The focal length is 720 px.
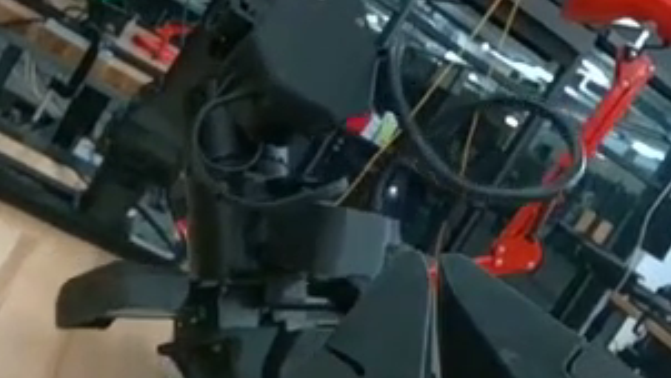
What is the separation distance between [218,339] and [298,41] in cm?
14.5

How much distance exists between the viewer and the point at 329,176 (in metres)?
0.37

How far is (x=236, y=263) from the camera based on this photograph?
355 mm

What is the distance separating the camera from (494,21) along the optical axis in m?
4.56

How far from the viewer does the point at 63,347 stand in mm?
561

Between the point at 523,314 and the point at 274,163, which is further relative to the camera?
the point at 274,163

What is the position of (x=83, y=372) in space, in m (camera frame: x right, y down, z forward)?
(-0.183, 0.133, 0.546)

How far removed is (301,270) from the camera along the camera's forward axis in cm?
33.9

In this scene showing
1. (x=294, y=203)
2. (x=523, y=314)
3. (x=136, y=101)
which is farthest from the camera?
(x=136, y=101)

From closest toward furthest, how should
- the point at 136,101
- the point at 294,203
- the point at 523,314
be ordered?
the point at 523,314 < the point at 294,203 < the point at 136,101

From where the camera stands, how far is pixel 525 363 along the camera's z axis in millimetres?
73

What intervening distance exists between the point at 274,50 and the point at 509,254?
20.16 inches

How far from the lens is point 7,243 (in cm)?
65.7

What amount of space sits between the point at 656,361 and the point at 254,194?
3.75 metres

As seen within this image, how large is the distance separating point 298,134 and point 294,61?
41 millimetres

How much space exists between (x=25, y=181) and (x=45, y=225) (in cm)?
6.0

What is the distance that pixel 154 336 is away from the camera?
25.53 inches

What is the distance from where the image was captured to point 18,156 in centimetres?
80.4

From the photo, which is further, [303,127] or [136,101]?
[136,101]

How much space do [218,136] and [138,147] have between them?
39.2 centimetres

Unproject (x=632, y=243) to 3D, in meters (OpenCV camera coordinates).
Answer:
(1.820, 0.333, 4.369)

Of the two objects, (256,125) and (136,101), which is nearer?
(256,125)

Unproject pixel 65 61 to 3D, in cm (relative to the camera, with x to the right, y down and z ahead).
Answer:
(-61.5, -29.3, 168.7)
